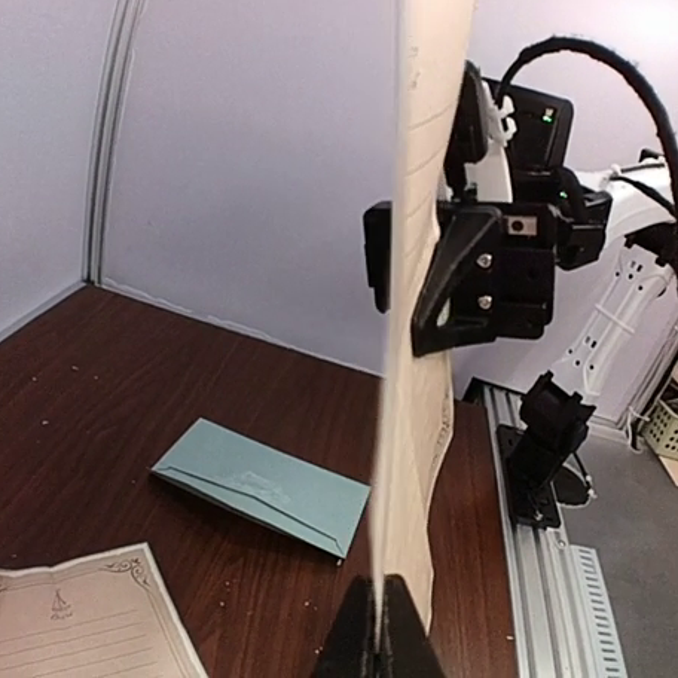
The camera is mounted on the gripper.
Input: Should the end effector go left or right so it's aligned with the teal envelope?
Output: Left, that's it.
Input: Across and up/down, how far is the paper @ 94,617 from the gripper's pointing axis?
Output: The gripper should go 225 millimetres left and 248 millimetres down.
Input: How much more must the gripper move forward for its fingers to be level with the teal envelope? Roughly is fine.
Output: Still 334 millimetres.
